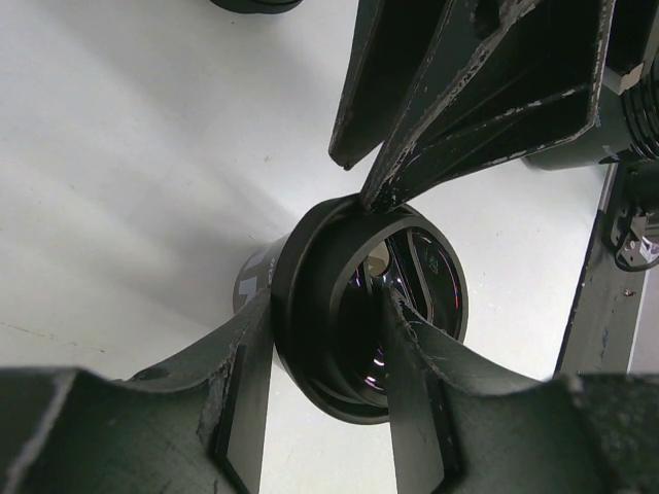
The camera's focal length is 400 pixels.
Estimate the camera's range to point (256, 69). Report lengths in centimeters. It's about 24.9 centimeters away.
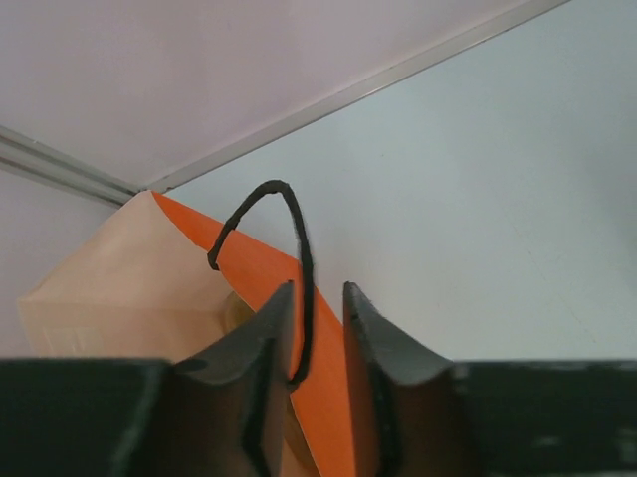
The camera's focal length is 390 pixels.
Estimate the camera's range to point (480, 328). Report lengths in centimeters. It's about 40.0 centimeters away.
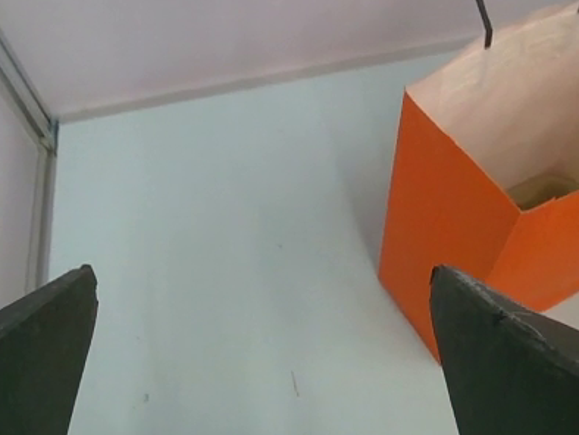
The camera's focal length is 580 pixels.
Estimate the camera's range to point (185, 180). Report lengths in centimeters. It's about 66.2 centimeters away.
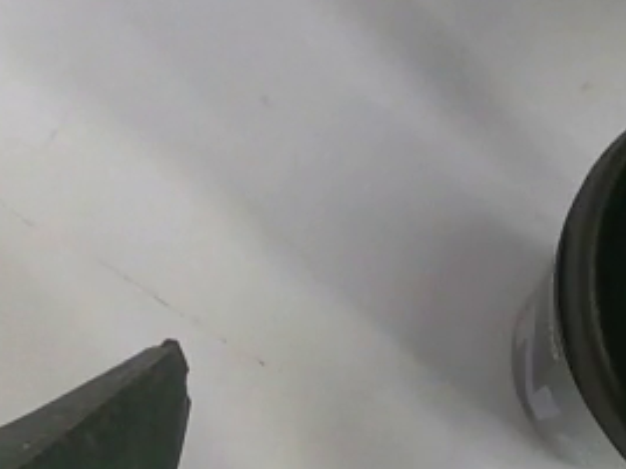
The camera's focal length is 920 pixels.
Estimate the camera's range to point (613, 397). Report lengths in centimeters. It's about 16.3 centimeters away.
